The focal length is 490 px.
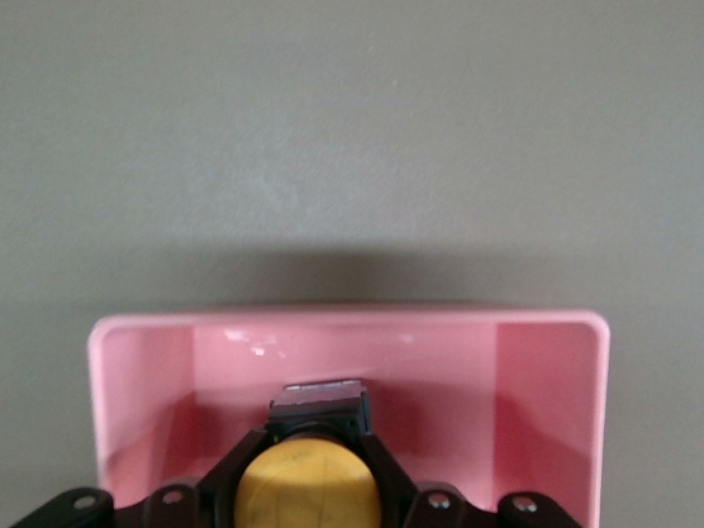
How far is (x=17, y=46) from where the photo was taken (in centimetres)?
19.5

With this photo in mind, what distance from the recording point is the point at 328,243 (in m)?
0.205

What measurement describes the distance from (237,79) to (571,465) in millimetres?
189

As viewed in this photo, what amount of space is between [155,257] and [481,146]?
0.471ft

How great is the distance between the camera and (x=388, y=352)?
207 mm

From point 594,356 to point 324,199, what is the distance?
0.116m

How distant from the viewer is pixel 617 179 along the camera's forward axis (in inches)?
8.30

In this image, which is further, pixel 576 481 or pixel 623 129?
pixel 623 129

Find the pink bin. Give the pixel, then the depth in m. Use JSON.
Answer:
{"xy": [347, 319], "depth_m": 0.160}

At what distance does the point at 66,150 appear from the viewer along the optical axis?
198 mm

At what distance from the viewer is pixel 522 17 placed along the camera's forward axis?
0.205 metres

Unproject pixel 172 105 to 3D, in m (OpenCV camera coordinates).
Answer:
(-0.073, -0.064, 0.199)

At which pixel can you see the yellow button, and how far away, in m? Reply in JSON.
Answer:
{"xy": [308, 507], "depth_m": 0.124}

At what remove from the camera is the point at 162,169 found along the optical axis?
200mm

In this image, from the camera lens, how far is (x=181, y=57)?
19.8 cm

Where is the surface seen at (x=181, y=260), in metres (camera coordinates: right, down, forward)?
(-0.071, -0.001, 0.202)

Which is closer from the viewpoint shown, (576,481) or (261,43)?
(576,481)

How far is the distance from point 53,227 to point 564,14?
22.8cm
